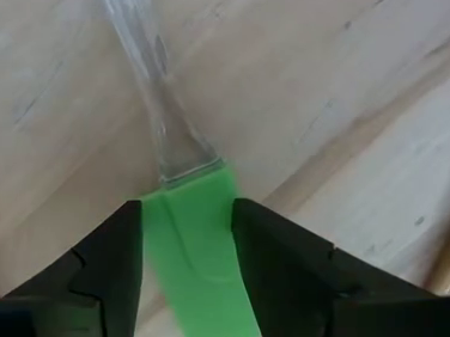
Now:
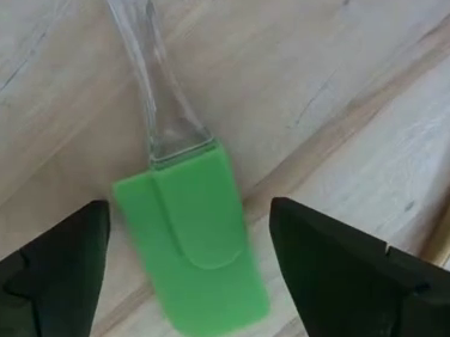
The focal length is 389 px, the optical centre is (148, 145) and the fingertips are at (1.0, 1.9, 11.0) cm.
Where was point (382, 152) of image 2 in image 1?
[387, 169]
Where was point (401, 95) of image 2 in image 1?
[407, 111]
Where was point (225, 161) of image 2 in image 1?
[231, 179]
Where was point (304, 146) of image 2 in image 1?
[310, 163]
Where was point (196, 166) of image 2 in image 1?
[204, 185]
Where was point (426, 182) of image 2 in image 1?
[436, 196]
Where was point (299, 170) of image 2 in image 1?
[306, 186]
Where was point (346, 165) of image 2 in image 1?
[352, 181]
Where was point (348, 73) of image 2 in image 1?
[348, 94]
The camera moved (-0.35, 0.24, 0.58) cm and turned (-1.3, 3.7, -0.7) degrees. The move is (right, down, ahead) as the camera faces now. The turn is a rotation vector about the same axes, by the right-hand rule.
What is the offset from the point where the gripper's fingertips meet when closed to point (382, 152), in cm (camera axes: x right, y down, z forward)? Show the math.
In image 1: (387, 169)
Lens distortion: small
Corrected for the turn = (387, 169) rotated by (1.3, -3.7, 0.7) degrees = (353, 162)
Disparity in x = 353 − 382 = -29 px
Pixels from centre = 353 − 148 = 205 px
Depth = (focal length × move right − pixels from centre × move ahead) ÷ disparity = (389 × (-0.35) − 205 × 0.58) ÷ (-29) = (-136.15 − 118.9) ÷ (-29) = -255.05 ÷ (-29) = 8.8 cm
Right of the camera = (x − centre x) × depth ÷ focal length = (382 − 148) × 8.8 ÷ 389 = 5.3 cm
Down from the camera = (y − centre y) × depth ÷ focal length = (152 − 145) × 8.8 ÷ 389 = 0.2 cm
From the fingertips = (right, down, depth) − fingertips = (5.3, 0.2, 8.8) − (1.0, 1.9, 11.0) = (4.3, -1.7, -2.2) cm
Between the fingers? no
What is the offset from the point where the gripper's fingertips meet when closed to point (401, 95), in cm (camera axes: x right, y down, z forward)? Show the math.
In image 1: (407, 111)
Lens distortion: small
Corrected for the turn = (407, 111) rotated by (1.3, -3.7, 0.7) degrees = (373, 107)
Disparity in x = 373 − 401 = -28 px
Pixels from centre = 373 − 148 = 225 px
Depth = (focal length × move right − pixels from centre × move ahead) ÷ disparity = (389 × (-0.35) − 225 × 0.58) ÷ (-28) = (-136.15 − 130.5) ÷ (-28) = -266.65 ÷ (-28) = 9.5 cm
Right of the camera = (x − centre x) × depth ÷ focal length = (401 − 148) × 9.5 ÷ 389 = 6.2 cm
Down from the camera = (y − centre y) × depth ÷ focal length = (95 − 145) × 9.5 ÷ 389 = -1.2 cm
From the fingertips = (right, down, depth) − fingertips = (6.2, -1.2, 9.5) − (1.0, 1.9, 11.0) = (5.2, -3.1, -1.5) cm
Between the fingers? no
